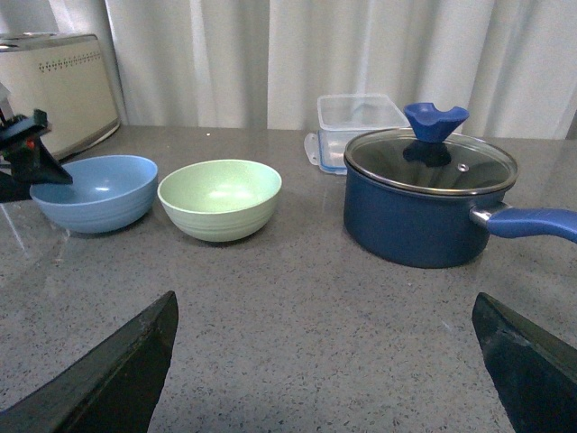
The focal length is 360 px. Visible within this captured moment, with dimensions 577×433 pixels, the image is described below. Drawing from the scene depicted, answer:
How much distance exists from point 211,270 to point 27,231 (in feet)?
0.794

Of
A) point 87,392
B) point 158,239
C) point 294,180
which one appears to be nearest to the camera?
point 87,392

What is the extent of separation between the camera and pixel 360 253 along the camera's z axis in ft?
1.209

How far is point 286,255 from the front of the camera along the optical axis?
1.199 feet

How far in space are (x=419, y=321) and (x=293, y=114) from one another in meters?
0.530

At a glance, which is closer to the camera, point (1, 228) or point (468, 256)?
point (468, 256)

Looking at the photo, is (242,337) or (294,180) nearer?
(242,337)

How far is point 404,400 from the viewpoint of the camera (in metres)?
0.229

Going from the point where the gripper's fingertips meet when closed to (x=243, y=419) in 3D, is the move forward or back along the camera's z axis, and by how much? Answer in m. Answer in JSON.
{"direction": "forward", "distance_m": 0.119}

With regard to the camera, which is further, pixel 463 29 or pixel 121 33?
pixel 121 33

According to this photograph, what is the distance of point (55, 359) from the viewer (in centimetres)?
26.0

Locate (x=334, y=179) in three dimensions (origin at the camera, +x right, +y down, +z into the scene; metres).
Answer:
(0.067, -0.061, 0.527)

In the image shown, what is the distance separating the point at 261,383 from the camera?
0.241 meters

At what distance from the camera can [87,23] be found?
649 mm

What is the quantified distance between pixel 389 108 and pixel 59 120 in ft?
1.840

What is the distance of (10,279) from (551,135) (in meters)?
0.887

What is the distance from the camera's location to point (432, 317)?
0.959 ft

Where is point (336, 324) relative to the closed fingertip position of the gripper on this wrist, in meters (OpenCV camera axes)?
(0.030, 0.060, 0.185)

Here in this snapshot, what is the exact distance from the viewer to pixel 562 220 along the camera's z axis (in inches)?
9.72

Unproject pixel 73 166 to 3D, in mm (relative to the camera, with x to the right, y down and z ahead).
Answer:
(-262, -66, 432)

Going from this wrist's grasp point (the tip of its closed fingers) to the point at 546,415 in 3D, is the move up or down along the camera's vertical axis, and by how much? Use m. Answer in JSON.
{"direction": "down", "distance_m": 0.018}

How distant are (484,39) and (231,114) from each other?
1.574 ft

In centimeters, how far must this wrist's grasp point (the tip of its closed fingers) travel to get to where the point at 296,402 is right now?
15.9

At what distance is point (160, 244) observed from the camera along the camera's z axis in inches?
15.09

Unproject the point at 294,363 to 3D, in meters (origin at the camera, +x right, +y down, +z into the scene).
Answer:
(0.004, 0.102, 0.254)

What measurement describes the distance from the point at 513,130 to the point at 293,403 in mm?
710

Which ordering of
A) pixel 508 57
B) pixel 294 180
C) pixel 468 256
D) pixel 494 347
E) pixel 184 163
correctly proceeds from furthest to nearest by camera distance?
pixel 508 57, pixel 184 163, pixel 294 180, pixel 468 256, pixel 494 347
